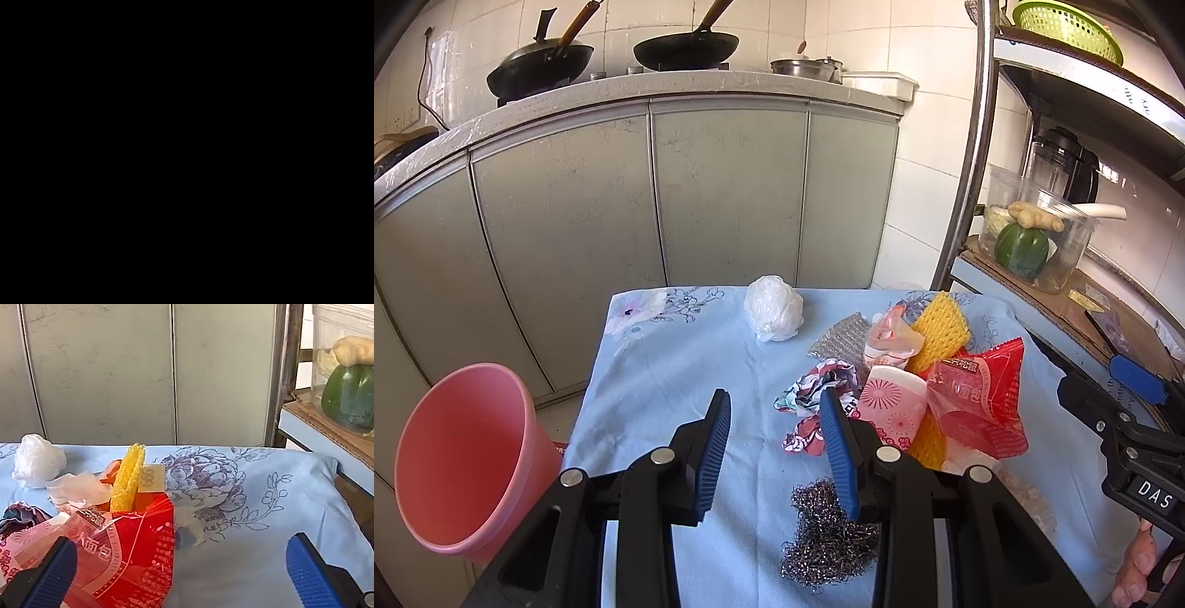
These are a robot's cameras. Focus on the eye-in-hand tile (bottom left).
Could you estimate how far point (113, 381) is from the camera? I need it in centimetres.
~80.0 centimetres

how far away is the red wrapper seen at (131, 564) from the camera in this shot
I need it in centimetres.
~18.3 centimetres

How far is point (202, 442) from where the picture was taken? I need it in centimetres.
~105.1 centimetres

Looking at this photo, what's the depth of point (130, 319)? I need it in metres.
~0.733 metres

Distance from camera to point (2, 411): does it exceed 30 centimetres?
yes

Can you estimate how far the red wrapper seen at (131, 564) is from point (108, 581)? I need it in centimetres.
~1.9 centimetres

